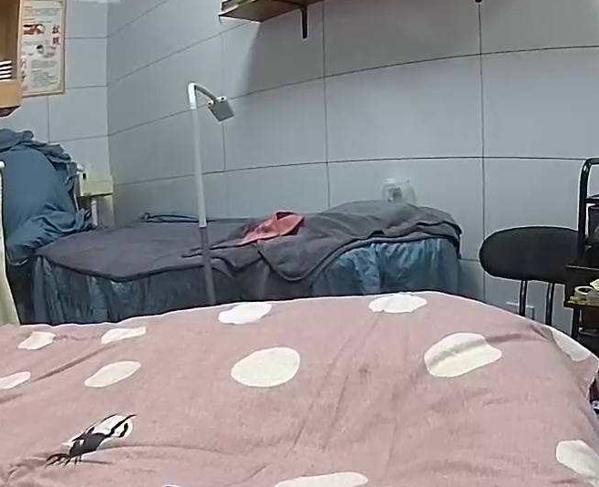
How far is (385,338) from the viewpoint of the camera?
54.7 centimetres

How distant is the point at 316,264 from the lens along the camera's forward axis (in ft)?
3.692

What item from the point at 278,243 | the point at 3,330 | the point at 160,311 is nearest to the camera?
the point at 3,330

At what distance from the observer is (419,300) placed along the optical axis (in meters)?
0.649

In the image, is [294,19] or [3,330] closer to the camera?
[3,330]

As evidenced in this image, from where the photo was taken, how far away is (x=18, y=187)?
243.2cm

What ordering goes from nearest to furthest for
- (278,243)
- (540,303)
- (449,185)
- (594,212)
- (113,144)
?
1. (594,212)
2. (278,243)
3. (540,303)
4. (449,185)
5. (113,144)

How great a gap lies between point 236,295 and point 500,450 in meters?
0.866

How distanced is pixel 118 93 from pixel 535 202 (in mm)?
2470

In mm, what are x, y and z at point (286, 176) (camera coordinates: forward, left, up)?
(2087, 52, 249)

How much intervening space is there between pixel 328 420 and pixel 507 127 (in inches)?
47.33

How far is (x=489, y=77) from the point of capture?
145.5 cm

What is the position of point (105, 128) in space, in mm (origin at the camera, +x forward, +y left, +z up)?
(3171, 1171, 704)

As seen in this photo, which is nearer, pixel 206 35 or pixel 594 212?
pixel 594 212

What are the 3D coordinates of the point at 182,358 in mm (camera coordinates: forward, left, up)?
(607, 132, -122)

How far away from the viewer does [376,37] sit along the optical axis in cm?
171.2

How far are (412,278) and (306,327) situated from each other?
2.248 ft

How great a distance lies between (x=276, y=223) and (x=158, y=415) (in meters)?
0.816

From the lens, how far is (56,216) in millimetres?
2453

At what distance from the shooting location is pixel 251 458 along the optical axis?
414 millimetres

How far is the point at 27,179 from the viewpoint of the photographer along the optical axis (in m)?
2.510

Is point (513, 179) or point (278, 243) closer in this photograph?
point (278, 243)

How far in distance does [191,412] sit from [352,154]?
57.94 inches
